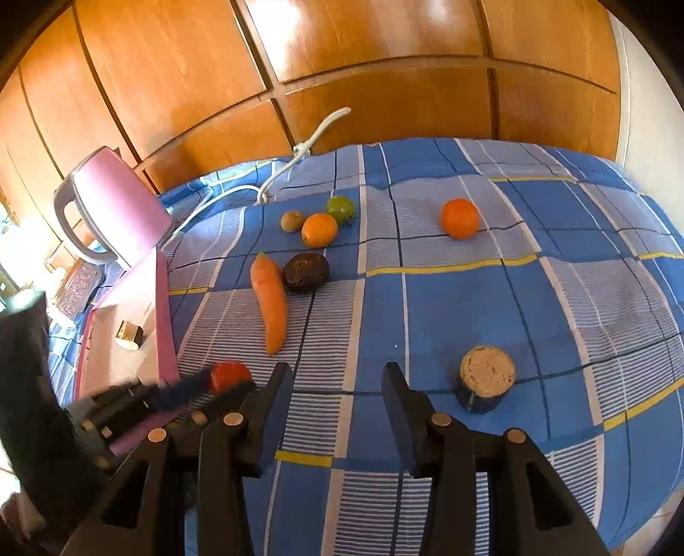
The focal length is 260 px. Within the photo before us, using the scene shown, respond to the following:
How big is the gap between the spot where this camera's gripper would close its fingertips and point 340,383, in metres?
0.046

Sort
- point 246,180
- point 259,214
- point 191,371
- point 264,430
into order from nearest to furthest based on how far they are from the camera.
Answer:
point 264,430, point 191,371, point 259,214, point 246,180

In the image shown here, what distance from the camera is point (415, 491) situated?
0.367 ft

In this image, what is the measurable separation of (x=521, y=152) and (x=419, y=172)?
0.691 feet

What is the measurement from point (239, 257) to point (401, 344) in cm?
21.5

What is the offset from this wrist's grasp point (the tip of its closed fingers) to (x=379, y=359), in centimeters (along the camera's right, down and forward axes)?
(2.9, 0.5, 4.6)

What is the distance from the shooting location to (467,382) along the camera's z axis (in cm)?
12.3

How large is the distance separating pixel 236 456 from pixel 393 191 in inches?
12.46

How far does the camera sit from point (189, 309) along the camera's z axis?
10.48 inches

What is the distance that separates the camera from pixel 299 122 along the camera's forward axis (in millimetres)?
399

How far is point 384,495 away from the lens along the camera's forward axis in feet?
0.377

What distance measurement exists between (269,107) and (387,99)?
0.697ft

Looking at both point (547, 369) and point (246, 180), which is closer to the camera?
point (547, 369)

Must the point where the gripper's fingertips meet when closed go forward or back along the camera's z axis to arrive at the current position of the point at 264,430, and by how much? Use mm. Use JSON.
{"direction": "back", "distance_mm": 58}

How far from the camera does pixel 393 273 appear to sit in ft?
0.735

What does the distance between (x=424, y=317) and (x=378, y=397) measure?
0.069m

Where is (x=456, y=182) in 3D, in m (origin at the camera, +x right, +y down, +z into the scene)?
(0.152, -0.147, 0.284)

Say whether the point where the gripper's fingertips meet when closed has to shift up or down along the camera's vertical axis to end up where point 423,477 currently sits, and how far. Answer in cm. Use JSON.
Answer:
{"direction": "down", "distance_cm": 1.8}

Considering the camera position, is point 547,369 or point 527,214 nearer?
point 547,369

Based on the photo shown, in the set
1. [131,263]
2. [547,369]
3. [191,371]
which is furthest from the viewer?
[131,263]

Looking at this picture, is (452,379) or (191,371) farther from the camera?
(191,371)

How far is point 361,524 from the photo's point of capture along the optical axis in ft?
0.349

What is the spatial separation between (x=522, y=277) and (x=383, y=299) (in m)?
0.123

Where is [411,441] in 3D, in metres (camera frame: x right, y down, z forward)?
(0.023, 0.044, 0.071)

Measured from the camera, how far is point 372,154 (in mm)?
383

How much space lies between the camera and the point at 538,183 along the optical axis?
0.251 m

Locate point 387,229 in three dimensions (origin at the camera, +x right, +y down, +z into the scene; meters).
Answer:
(0.053, -0.073, 0.265)
